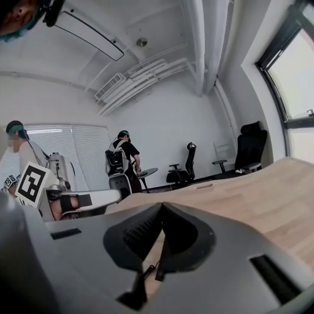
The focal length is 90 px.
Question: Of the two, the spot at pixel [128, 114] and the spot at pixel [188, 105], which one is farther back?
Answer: the spot at pixel [128, 114]

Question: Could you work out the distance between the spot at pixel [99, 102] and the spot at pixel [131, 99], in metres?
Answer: 1.04 m

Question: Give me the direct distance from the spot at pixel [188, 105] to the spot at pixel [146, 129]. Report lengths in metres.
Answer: 1.19 m

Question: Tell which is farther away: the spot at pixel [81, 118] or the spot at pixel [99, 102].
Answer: the spot at pixel [99, 102]

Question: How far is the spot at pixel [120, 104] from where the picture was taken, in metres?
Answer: 2.58 m

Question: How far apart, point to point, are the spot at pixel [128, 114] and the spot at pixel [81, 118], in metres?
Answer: 1.27 m

